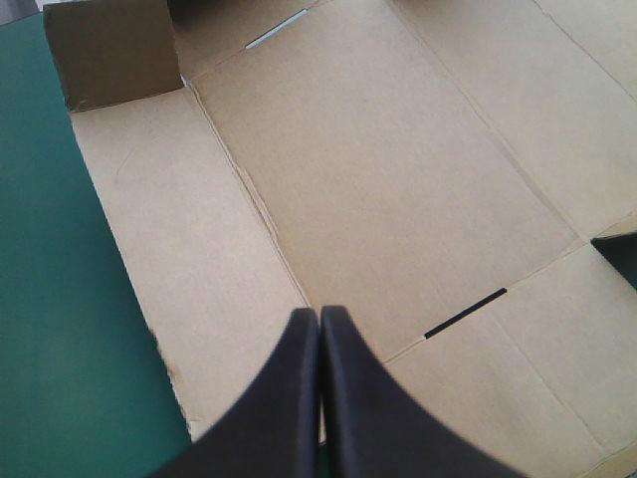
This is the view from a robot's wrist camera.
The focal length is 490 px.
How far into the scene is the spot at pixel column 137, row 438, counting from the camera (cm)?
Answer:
About 32cm.
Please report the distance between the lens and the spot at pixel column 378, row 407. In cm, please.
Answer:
About 7cm.
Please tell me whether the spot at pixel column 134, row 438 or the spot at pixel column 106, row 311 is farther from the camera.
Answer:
The spot at pixel column 106, row 311.
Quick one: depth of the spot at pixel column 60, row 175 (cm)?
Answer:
About 46cm.
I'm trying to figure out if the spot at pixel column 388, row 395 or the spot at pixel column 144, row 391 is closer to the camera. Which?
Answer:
The spot at pixel column 388, row 395.
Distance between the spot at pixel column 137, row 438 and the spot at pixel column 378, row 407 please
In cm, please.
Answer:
About 30cm.
